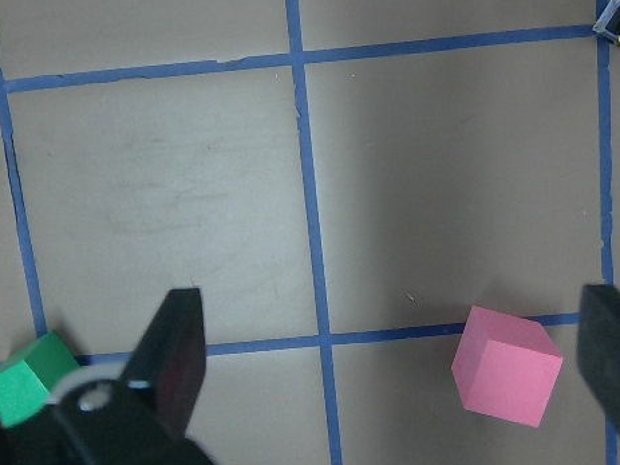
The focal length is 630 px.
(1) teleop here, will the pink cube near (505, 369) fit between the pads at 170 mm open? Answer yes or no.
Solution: yes
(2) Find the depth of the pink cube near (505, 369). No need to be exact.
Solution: 0.47 m
